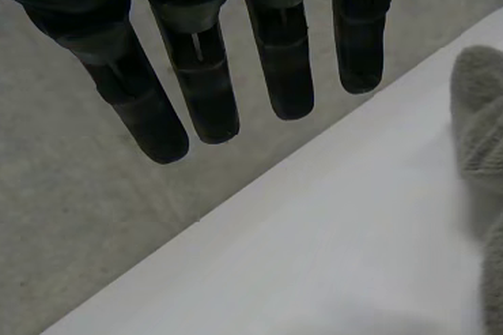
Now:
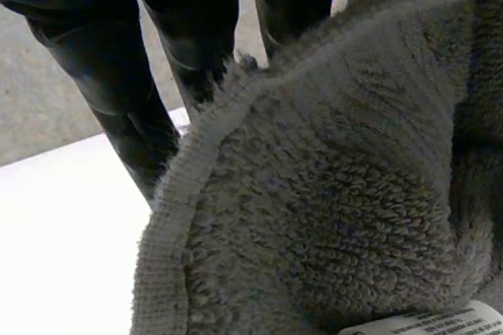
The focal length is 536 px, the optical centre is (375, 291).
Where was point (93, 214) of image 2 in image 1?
out of view
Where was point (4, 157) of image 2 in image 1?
out of view
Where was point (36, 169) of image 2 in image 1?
out of view
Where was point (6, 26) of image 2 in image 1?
out of view
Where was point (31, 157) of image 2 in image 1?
out of view
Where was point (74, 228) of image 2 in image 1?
out of view
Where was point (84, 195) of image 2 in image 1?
out of view
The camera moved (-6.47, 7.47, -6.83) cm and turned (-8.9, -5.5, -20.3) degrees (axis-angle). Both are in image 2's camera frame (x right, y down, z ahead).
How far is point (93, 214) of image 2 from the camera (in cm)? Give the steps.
Match in image 1: out of view, so can't triangulate
Depth ≈ 43.8 cm
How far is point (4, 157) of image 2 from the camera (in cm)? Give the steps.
Match in image 1: out of view, so can't triangulate
Depth ≈ 58.2 cm
